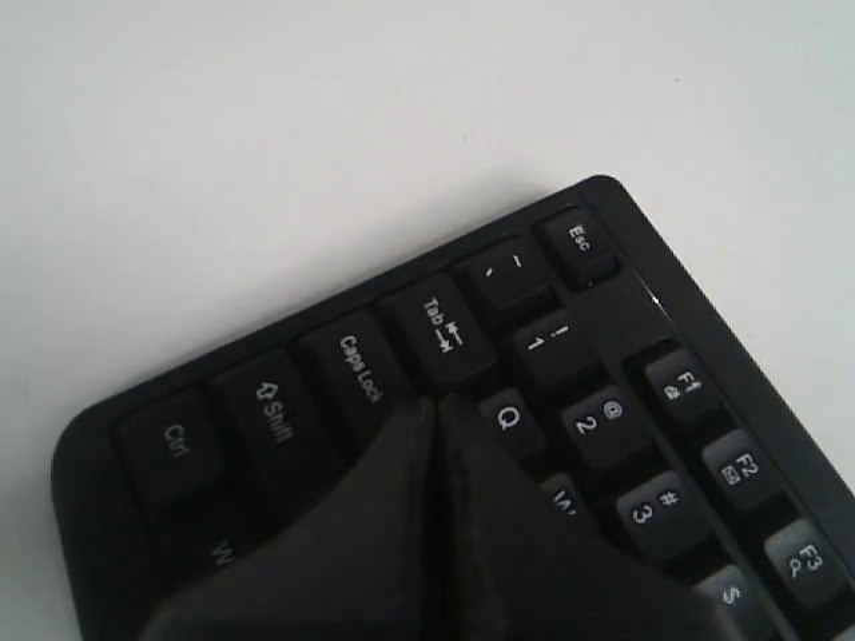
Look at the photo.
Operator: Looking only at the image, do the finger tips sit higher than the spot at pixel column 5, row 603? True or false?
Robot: True.
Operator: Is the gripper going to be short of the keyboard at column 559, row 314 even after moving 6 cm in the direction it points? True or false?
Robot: False.
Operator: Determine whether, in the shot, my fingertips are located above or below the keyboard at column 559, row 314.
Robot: Below.
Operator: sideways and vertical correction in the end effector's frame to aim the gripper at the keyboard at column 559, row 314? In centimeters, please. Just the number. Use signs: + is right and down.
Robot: 2.7, -2.0
